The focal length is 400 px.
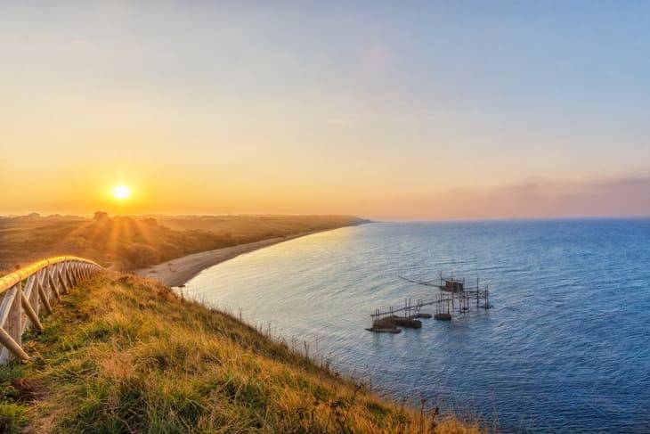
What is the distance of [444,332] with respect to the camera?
4141 cm

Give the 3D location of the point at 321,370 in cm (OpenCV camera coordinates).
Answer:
(-16, 781, 2014)

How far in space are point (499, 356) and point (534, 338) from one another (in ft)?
23.7

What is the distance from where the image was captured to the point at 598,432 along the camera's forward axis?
70.3ft

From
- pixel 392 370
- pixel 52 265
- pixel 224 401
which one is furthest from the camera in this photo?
pixel 392 370

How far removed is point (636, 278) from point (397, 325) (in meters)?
57.7

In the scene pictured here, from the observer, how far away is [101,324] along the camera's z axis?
10156 millimetres

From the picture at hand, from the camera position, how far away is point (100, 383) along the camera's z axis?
6371 mm

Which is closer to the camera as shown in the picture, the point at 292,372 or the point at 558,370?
the point at 292,372

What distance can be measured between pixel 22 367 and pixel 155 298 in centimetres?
1465

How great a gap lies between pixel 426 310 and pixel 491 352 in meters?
17.7

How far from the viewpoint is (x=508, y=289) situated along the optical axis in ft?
211

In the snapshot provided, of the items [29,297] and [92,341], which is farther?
[29,297]

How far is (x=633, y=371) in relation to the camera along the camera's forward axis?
30.0 m

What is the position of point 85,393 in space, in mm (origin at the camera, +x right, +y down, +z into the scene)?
(-3812, 2801, 6277)

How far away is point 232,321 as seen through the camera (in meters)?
26.3

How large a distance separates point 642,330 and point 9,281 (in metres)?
51.8

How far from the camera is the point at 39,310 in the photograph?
11820 millimetres

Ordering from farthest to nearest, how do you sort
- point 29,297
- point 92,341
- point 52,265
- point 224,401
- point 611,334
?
point 611,334, point 52,265, point 29,297, point 92,341, point 224,401

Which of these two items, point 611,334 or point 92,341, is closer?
point 92,341

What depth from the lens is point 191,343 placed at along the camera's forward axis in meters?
9.36

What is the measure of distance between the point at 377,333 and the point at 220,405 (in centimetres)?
3485

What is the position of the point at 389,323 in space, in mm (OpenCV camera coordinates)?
(6683, 11062, 40906)
